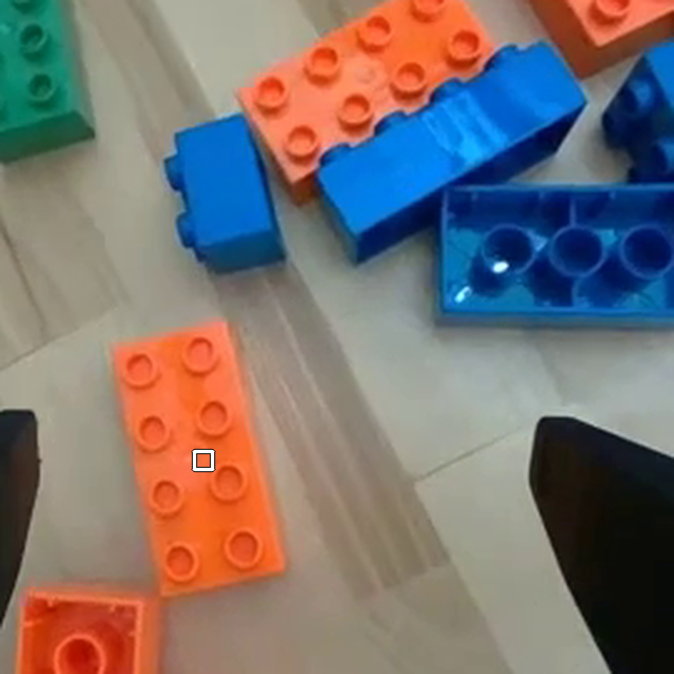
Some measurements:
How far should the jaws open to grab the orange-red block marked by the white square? 0.031 m
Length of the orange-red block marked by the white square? 0.063 m
